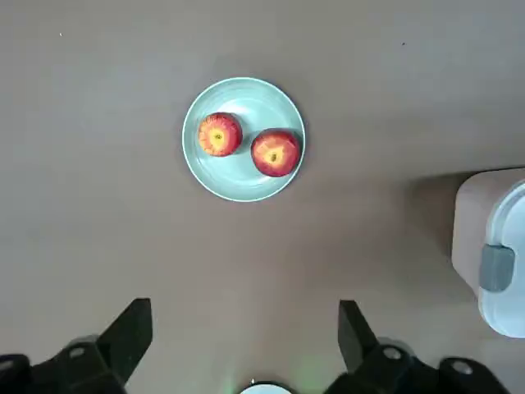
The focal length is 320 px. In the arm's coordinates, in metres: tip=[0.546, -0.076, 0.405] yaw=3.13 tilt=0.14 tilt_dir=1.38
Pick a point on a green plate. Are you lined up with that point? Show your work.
Green plate: at (261, 107)
Where the gripper would land: (268, 174)
Offset right in the image ≈ -0.012 m
Offset up in the image ≈ 0.101 m
Image right, in the arm's axes = (cos(yaw), sin(yaw)) = (cos(3.13), sin(3.13)) = (-1.000, 0.012)
Image up, in the arm's axes = (-sin(yaw), cos(yaw)) = (-0.012, -1.000)
Move = offset right × image right + offset up × image up = -0.012 × (-1.000, 0.012) + 0.101 × (-0.012, -1.000) = (0.011, -0.101) m
Goal = tip + move = (0.546, -0.076) + (0.011, -0.101) = (0.557, -0.177) m
Distance to move = √(0.011² + (-0.101)²) = 0.102 m
Lined up (within 0.02 m)? 0.102 ≥ 0.02, so no
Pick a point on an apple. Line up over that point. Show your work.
Apple: at (219, 129)
Where the gripper would land: (268, 174)
Offset right in the image ≈ -0.072 m
Offset up in the image ≈ 0.068 m
Image right, in the arm's axes = (cos(yaw), sin(yaw)) = (cos(3.13), sin(3.13)) = (-1.000, 0.012)
Image up, in the arm's axes = (-sin(yaw), cos(yaw)) = (-0.012, -1.000)
Move = offset right × image right + offset up × image up = -0.072 × (-1.000, 0.012) + 0.068 × (-0.012, -1.000) = (0.071, -0.069) m
Goal = tip + move = (0.546, -0.076) + (0.071, -0.069) = (0.617, -0.145) m
Distance to move = √(0.071² + (-0.069)²) = 0.099 m
Lined up before the move (within 0.02 m)? 0.099 ≥ 0.02, so no
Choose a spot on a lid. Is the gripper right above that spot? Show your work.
Lid: at (502, 274)
Where the gripper would land: (268, 174)
Offset right in the image ≈ 0.305 m
Offset up in the image ≈ -0.109 m
Image right, in the arm's axes = (cos(yaw), sin(yaw)) = (cos(3.13), sin(3.13)) = (-1.000, 0.012)
Image up, in the arm's axes = (-sin(yaw), cos(yaw)) = (-0.012, -1.000)
Move = offset right × image right + offset up × image up = 0.305 × (-1.000, 0.012) + (-0.109) × (-0.012, -1.000) = (-0.304, 0.113) m
Goal = tip + move = (0.546, -0.076) + (-0.304, 0.113) = (0.242, 0.037) m
Distance to move = √((-0.304)² + 0.113²) = 0.324 m
Lined up (within 0.02 m)? 0.324 ≥ 0.02, so no
